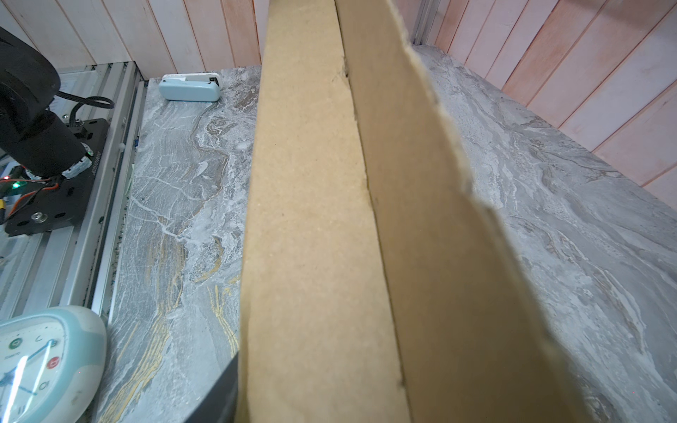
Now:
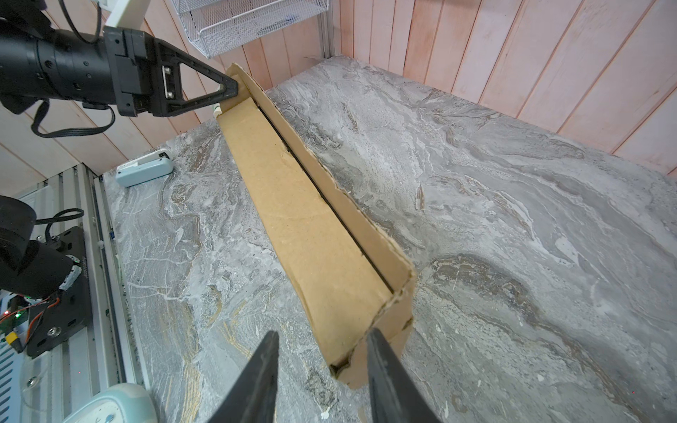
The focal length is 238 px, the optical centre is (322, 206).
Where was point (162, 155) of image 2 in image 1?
[212, 80]
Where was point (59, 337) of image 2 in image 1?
[42, 225]
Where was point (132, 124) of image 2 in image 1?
[194, 39]
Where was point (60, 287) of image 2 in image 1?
[63, 173]
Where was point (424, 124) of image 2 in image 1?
[516, 152]
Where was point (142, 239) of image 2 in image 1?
[162, 157]
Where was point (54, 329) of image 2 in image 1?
[40, 214]
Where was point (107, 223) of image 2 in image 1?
[135, 129]
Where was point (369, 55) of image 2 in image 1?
[468, 55]
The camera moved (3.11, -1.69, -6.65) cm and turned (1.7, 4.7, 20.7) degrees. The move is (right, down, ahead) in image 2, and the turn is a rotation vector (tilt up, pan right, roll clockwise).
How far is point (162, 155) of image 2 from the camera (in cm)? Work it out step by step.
Same point in image 1: (212, 80)
Lens distortion: small, but non-square pixels can throw off triangulation
Depth by eye ≈ 50.2 cm
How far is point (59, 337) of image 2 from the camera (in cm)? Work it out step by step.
Same point in image 1: (42, 225)
Lens distortion: small, but non-square pixels can throw off triangulation
Depth by eye ≈ 30.8 cm
